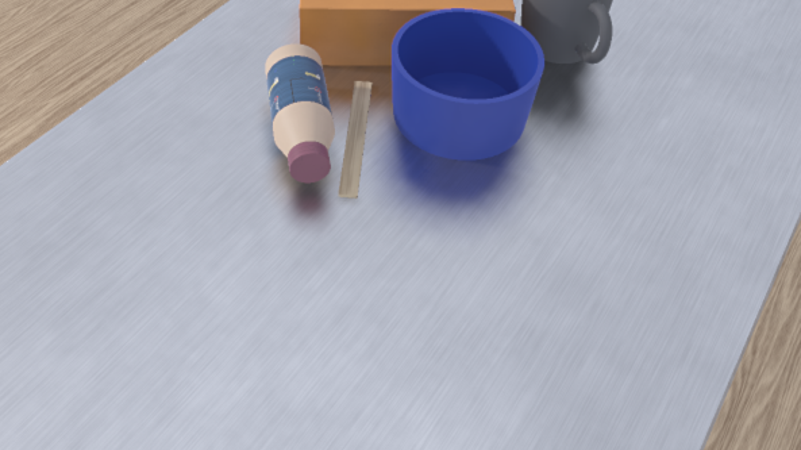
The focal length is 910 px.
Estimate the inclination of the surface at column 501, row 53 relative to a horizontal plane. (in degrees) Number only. 86
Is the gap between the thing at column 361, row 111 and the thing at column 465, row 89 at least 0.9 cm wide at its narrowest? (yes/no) Yes.
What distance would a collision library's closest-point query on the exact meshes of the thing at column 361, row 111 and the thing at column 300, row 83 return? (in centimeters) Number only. 1.3
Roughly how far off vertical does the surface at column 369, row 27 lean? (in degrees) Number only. 0
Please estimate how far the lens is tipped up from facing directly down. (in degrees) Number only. 41
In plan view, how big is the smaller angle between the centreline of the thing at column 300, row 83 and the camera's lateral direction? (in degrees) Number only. 79
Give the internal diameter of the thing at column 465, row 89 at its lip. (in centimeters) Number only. 10.7
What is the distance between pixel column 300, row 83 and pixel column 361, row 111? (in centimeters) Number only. 6.6
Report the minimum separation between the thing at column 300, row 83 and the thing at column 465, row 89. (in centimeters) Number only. 5.1
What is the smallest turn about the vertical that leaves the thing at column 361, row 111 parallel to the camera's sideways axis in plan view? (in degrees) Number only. 87
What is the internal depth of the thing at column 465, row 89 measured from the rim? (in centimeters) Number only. 6.0
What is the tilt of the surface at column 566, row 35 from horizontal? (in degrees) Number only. 84
